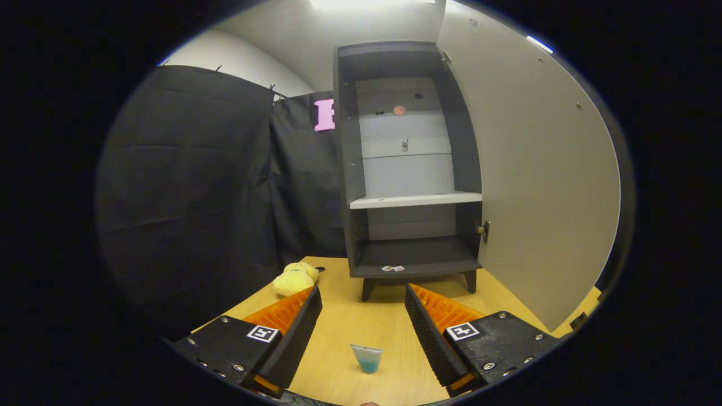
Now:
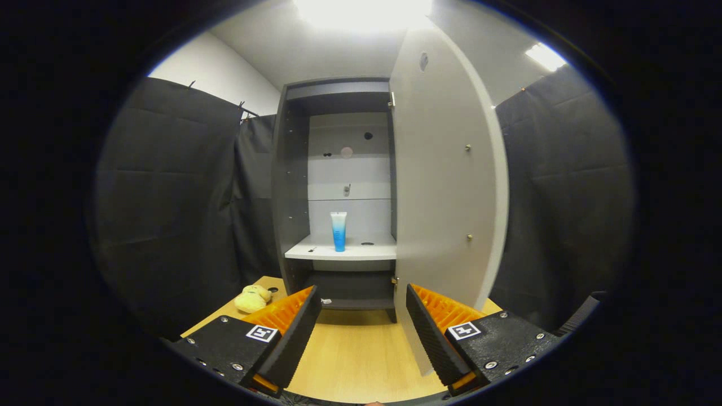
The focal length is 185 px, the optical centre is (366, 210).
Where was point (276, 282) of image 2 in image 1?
[321, 261]
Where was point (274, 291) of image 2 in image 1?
[321, 270]
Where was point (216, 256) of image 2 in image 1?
[251, 235]
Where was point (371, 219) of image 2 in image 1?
[433, 173]
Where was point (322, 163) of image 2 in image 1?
[375, 121]
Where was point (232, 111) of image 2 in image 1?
[263, 93]
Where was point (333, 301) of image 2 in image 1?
[404, 268]
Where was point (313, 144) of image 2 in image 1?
[363, 104]
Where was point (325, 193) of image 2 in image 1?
[382, 150]
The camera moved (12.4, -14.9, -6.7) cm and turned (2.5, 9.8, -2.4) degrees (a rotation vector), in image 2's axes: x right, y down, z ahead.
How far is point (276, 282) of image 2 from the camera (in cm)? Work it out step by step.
Match in image 1: (321, 261)
Lens distortion: too large to triangulate
Depth by eye ~ 85.2 cm
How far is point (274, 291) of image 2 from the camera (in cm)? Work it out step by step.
Match in image 1: (321, 270)
Lens distortion: too large to triangulate
Depth by eye ~ 75.8 cm
